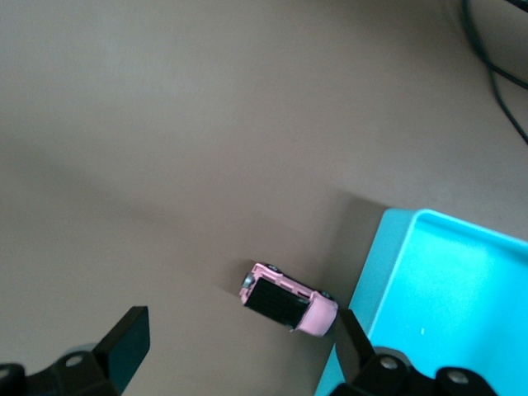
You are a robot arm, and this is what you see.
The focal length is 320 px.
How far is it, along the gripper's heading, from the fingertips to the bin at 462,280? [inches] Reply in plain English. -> The bin at 462,280 is 10.1 inches ahead.
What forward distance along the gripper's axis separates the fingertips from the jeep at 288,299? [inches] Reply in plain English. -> About 8.3 inches along the axis.
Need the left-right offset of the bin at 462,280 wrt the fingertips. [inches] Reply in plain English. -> Close to 11.0 inches to the right.
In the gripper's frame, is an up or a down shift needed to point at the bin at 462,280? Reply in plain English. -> In the end effector's frame, pointing straight at the bin at 462,280 requires the gripper to move down.
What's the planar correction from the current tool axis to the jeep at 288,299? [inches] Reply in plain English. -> Shift 1.6 inches to the right and 3.4 inches down.
